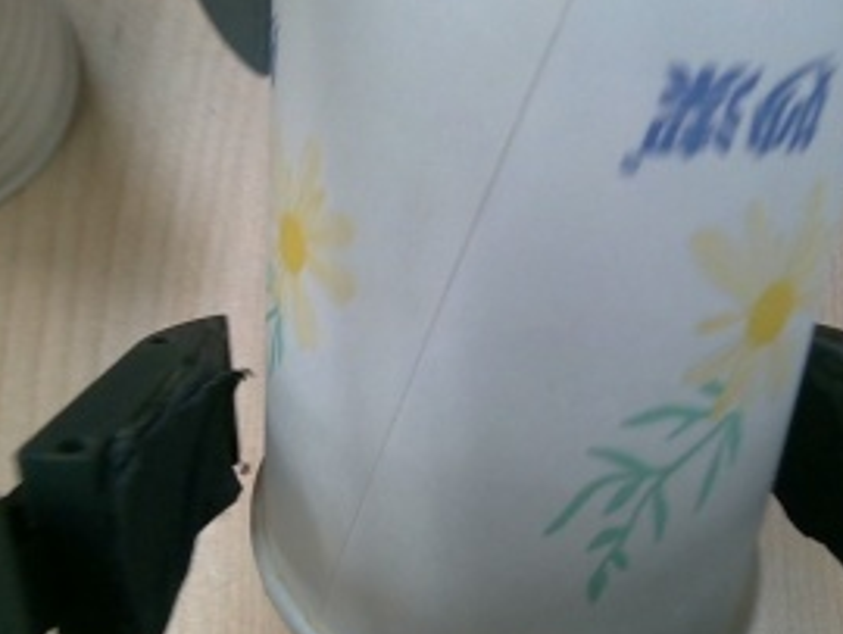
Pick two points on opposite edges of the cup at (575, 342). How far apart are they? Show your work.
Real size: about 5.0 cm
Endpoints: (268, 330), (808, 352)
Size in pixels = sqrt((808 - 268)^2 + (352 - 330)^2) = 540 px
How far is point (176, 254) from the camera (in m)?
0.153
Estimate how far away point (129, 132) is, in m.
0.156
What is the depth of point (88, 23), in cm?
16.0
